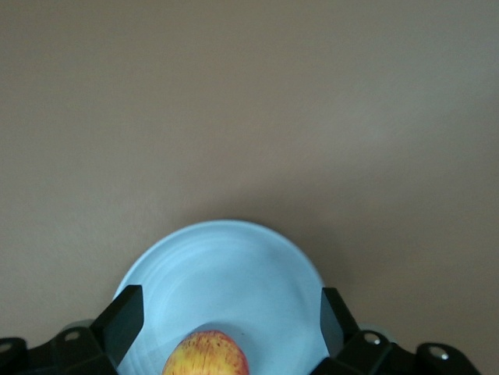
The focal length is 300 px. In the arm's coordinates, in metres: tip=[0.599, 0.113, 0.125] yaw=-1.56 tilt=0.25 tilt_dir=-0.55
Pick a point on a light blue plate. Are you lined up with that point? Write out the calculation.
Light blue plate: pixel (231, 276)
Where the gripper would land: (223, 273)
Offset right in the picture: about 0.007 m
Offset up in the picture: about -0.003 m
Picture right, in the arm's axes = (cos(yaw), sin(yaw)) = (cos(-1.56), sin(-1.56)) = (0.011, -1.000)
Picture up, in the arm's axes = (-sin(yaw), cos(yaw)) = (1.000, 0.011)
Move = offset right * picture right + offset up * picture up = 0.007 * (0.011, -1.000) + (-0.003) * (1.000, 0.011) = (-0.003, -0.007) m
New position = tip + move = (0.599, 0.113) + (-0.003, -0.007) = (0.596, 0.106) m
Distance to move = sqrt((-0.003)^2 + (-0.007)^2) = 0.008 m
Lined up (within 0.02 m)? 0.008 < 0.02, so yes
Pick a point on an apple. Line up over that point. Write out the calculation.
Apple: pixel (207, 351)
Where the gripper would land: (223, 273)
Offset right in the picture: about -0.015 m
Offset up in the picture: about -0.054 m
Picture right, in the arm's axes = (cos(yaw), sin(yaw)) = (cos(-1.56), sin(-1.56)) = (0.011, -1.000)
Picture up, in the arm's axes = (-sin(yaw), cos(yaw)) = (1.000, 0.011)
Move = offset right * picture right + offset up * picture up = -0.015 * (0.011, -1.000) + (-0.054) * (1.000, 0.011) = (-0.054, 0.014) m
New position = tip + move = (0.599, 0.113) + (-0.054, 0.014) = (0.545, 0.127) m
Distance to move = sqrt((-0.054)^2 + 0.014^2) = 0.056 m
Lined up to begin with (within 0.02 m)? 0.056 >= 0.02, so no
